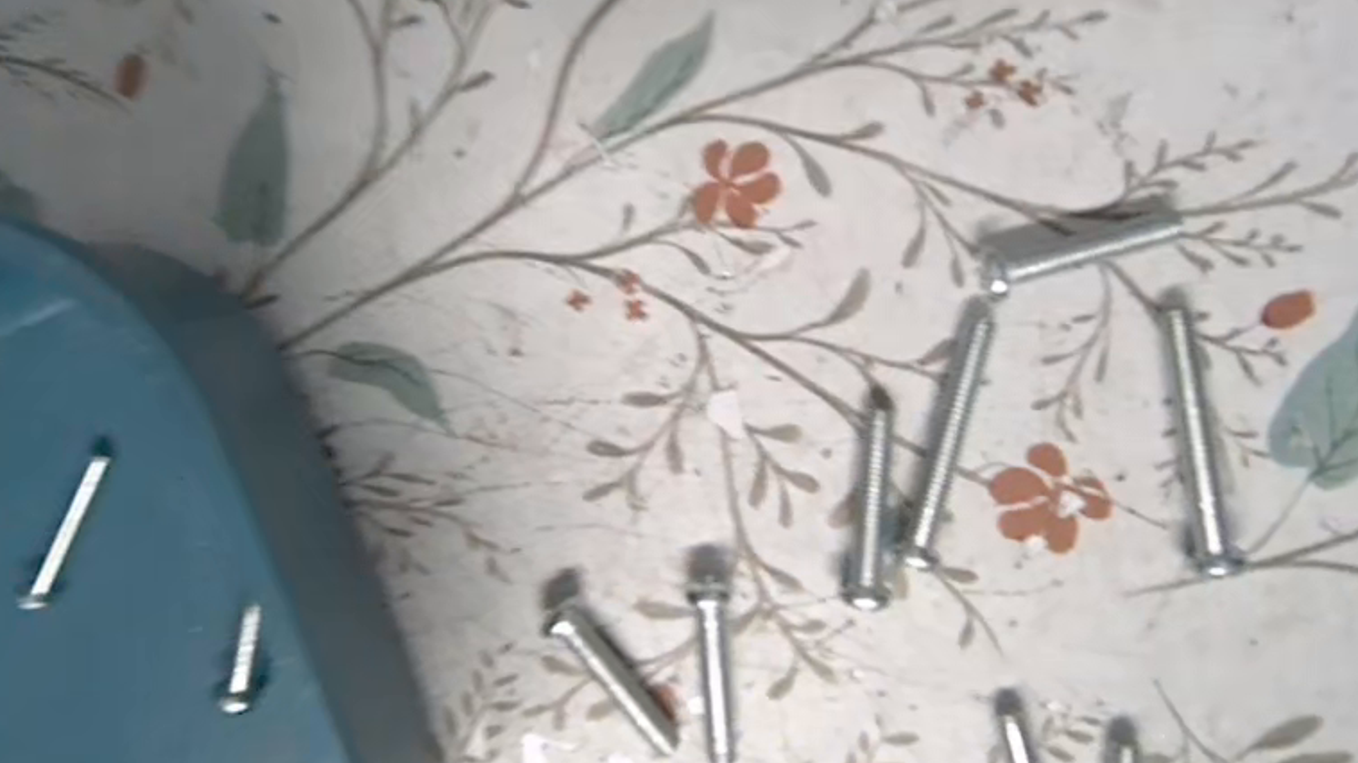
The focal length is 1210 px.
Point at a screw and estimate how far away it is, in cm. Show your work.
Position in the image: (982, 321)
Opposite edges: (915, 567), (983, 301)
Apparent span = √((983 - 915)² + (567 - 301)²) = 275 px
Real span ≈ 4.6 cm
Depth = focal length × real span / apparent span = 1210 × 4.6 / 275 = 20.2 cm
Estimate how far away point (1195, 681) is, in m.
0.215
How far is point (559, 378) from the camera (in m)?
0.230
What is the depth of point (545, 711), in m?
0.236
